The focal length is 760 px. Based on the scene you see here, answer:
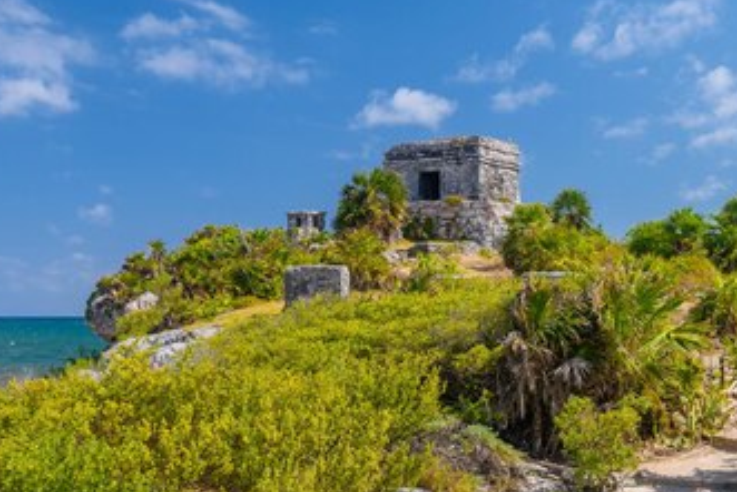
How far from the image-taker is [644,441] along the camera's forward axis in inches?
446

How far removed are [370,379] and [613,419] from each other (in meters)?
2.94

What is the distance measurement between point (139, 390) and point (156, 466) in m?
1.47

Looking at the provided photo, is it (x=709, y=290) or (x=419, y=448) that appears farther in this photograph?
(x=709, y=290)

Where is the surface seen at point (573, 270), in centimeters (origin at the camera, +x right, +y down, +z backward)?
(350, 43, -1271)

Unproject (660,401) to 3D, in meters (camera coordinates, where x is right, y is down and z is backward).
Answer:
(4.51, 2.42, -11.42)

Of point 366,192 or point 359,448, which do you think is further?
point 366,192

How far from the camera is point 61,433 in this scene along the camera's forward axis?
5557 mm

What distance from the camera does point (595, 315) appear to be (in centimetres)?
1134

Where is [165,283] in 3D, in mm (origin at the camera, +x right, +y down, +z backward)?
(-9675, 1852, -37043)

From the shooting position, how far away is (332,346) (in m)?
11.9

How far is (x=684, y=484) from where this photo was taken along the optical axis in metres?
9.93

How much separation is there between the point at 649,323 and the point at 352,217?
94.8ft

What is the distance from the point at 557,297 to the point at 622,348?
1.26 metres

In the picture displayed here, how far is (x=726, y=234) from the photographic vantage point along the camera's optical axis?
30686 mm

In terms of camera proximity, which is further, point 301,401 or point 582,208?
point 582,208

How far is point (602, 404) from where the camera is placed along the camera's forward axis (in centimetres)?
1115

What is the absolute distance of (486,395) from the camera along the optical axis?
11073 mm

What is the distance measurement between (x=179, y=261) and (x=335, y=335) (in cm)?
2688

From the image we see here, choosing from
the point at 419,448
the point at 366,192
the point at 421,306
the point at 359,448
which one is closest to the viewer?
the point at 359,448

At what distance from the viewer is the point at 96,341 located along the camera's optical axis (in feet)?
267

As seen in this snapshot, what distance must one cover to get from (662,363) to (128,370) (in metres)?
7.97

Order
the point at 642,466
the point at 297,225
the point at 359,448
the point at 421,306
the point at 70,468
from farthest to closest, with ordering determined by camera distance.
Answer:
the point at 297,225 → the point at 421,306 → the point at 642,466 → the point at 359,448 → the point at 70,468
